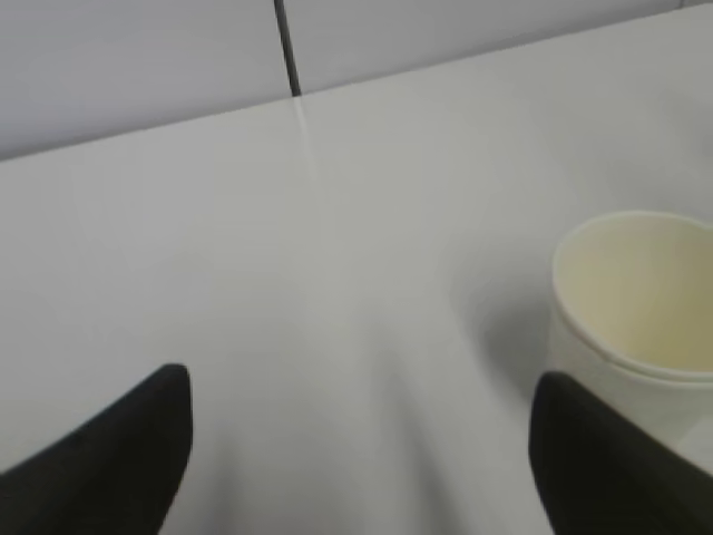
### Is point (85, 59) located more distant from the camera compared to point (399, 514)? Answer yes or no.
Yes.

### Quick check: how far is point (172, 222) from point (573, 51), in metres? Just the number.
0.380

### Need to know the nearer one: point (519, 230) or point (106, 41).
point (519, 230)

